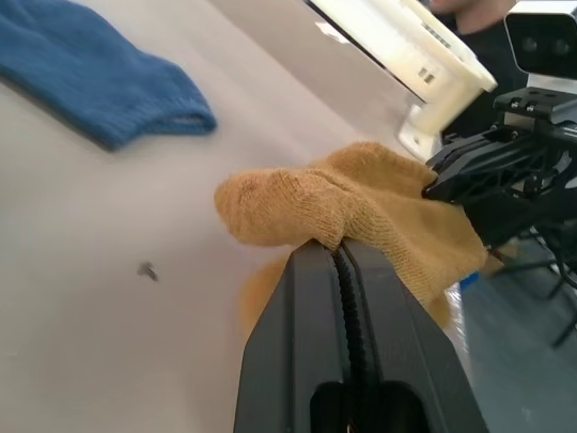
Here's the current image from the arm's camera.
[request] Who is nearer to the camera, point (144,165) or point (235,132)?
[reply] point (144,165)
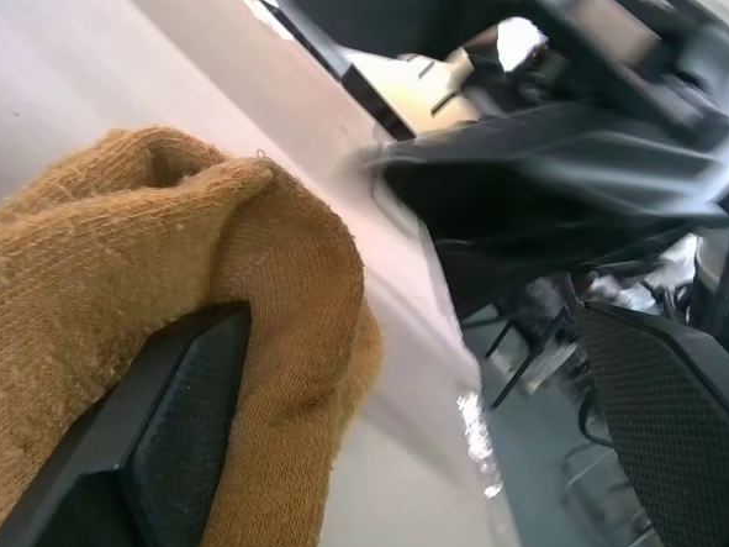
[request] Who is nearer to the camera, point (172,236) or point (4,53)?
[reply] point (172,236)
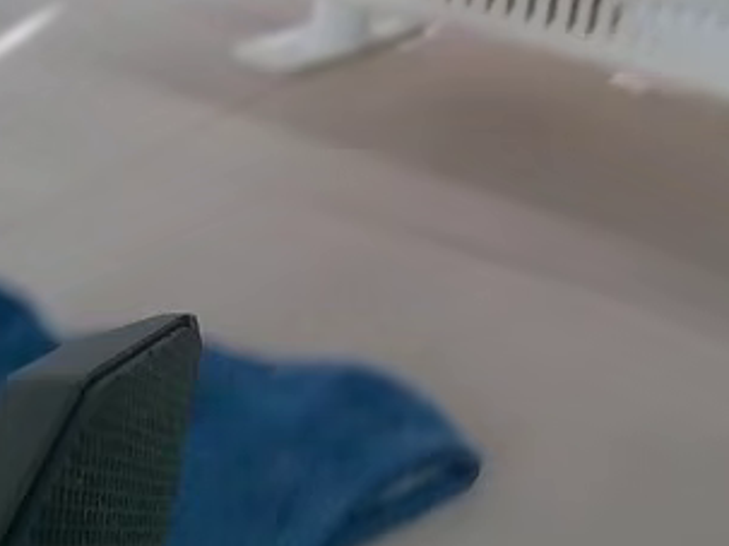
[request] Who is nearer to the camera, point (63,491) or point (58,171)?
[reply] point (63,491)
